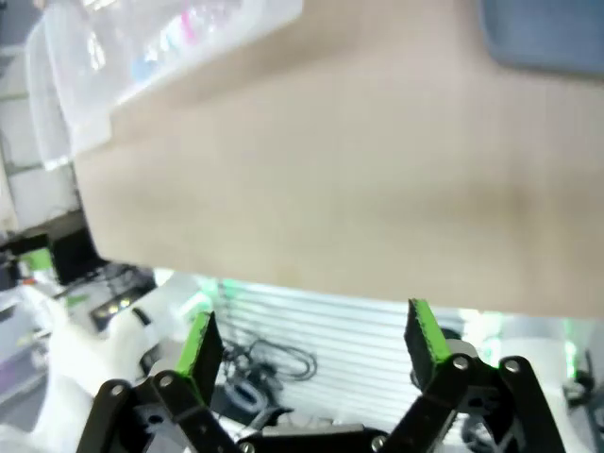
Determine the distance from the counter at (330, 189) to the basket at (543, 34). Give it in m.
0.321 meters.
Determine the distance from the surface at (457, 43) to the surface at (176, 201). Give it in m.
0.498 meters.
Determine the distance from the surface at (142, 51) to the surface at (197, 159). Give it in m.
0.236 meters.
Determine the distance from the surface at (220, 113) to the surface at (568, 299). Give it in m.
0.534 meters.
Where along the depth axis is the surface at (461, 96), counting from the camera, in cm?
31.9 centimeters.
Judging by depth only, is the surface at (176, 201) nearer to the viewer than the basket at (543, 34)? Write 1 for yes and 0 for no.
0
